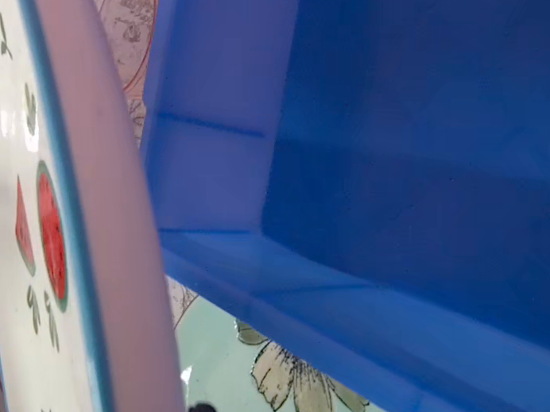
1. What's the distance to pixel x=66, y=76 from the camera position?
Close to 0.063 meters.
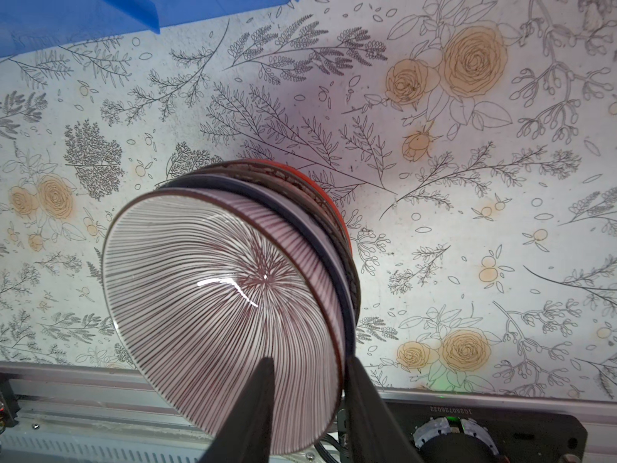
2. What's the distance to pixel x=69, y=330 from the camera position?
Close to 0.290 meters.
